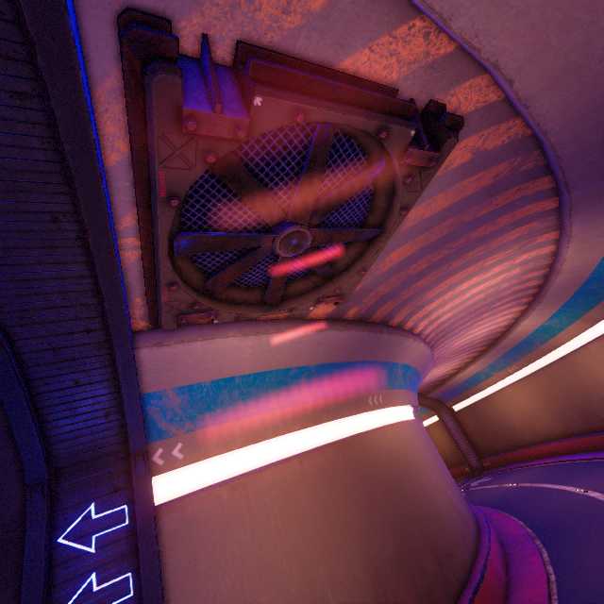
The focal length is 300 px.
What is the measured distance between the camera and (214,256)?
6.82 metres

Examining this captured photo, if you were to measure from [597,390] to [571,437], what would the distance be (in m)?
7.66

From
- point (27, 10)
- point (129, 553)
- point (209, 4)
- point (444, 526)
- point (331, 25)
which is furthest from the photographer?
point (444, 526)

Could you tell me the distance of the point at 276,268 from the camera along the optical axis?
23.7 ft

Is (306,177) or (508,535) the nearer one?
(306,177)

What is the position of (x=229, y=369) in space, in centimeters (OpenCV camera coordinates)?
(-229, 214, 958)

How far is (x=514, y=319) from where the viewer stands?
25188 millimetres

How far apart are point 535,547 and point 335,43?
22.6m

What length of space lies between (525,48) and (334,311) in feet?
27.8

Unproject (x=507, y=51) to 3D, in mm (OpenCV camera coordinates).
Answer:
(3223, -3935, 4742)

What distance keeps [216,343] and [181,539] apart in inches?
208

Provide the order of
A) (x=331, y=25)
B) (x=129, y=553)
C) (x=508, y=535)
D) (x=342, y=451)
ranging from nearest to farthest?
(x=331, y=25)
(x=129, y=553)
(x=342, y=451)
(x=508, y=535)

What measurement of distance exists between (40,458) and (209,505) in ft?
14.7

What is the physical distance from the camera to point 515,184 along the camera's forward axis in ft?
31.0

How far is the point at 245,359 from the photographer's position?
31.9ft

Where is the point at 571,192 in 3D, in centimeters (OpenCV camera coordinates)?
(844, -344, 946)

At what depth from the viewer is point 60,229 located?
5.09 m

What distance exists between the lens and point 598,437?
25.8 metres

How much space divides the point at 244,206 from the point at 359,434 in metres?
11.2

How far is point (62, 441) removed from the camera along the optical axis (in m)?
7.52

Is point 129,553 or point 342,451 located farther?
point 342,451

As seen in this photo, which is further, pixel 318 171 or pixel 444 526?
pixel 444 526

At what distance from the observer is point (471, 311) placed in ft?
66.5
